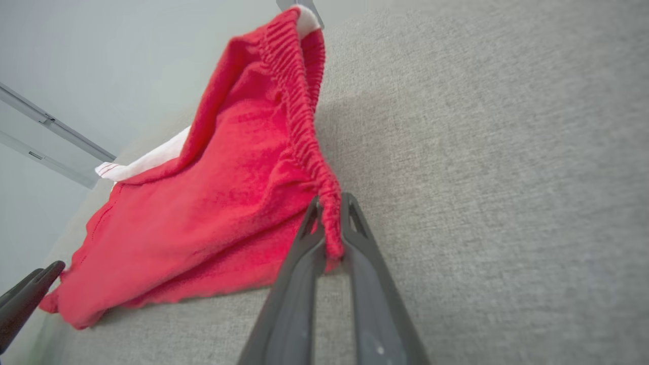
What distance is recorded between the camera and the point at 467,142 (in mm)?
112

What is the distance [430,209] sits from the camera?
105mm

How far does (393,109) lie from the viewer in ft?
0.48

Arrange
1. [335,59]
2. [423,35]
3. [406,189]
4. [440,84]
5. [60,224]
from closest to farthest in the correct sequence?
[406,189] < [440,84] < [423,35] < [335,59] < [60,224]

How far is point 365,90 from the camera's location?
0.17 metres

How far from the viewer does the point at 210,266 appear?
0.14 meters

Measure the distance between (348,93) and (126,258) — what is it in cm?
19.1

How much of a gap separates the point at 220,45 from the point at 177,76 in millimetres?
191

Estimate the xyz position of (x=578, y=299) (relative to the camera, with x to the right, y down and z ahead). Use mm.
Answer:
(76, 35, 71)

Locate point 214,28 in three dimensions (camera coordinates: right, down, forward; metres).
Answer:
(-0.271, -0.377, 0.606)

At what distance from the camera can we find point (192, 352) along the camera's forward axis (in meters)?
0.13

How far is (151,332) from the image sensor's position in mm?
150

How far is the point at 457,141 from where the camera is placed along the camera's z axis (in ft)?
0.38

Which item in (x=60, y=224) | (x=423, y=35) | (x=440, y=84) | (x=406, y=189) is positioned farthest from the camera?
(x=60, y=224)

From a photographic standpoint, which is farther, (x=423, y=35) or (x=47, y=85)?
(x=47, y=85)

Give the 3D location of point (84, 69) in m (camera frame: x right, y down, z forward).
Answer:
(-0.718, -0.338, 0.716)

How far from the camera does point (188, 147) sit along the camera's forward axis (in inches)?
6.99

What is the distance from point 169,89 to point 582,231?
935mm

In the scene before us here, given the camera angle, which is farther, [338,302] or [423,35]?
[423,35]

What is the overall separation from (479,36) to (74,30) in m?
0.94

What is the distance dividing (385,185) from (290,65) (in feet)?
0.23

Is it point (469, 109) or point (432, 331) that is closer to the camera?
point (432, 331)

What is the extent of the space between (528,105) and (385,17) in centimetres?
16.8
